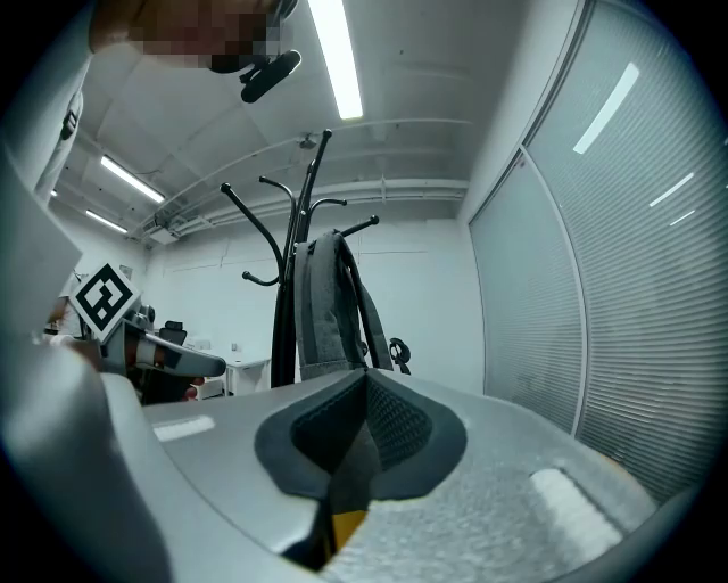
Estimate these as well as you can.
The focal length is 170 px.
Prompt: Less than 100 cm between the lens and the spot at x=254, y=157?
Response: no

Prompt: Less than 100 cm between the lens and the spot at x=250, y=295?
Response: no

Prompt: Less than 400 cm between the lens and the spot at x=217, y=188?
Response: yes

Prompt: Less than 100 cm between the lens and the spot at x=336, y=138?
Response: no

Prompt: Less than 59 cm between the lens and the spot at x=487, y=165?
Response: no

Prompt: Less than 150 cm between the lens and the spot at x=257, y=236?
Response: no

